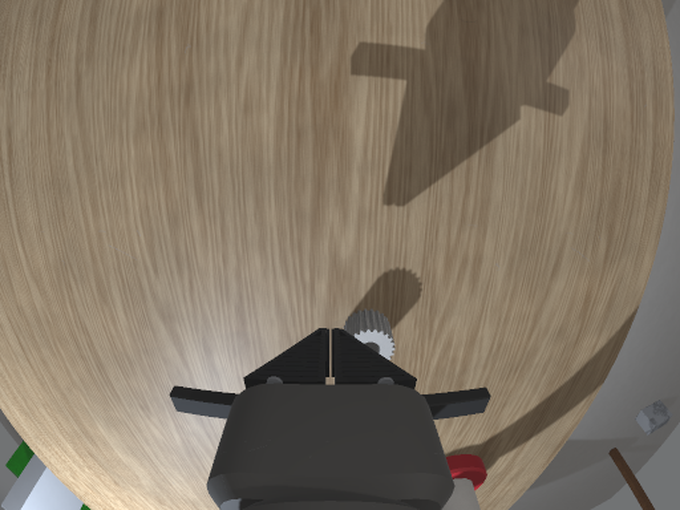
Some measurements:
- nearest to cam (the spot at (197, 86)|the spot at (616, 340)): The spot at (197, 86)
- range to the gear at (372, 331): 0.164 m
- measured distance the spot at (525, 27) to the gear at (372, 331): 0.204 m
- camera-to-spot at (109, 101) distance: 0.136 m
- the spot at (113, 57) depth (from camera): 0.126 m
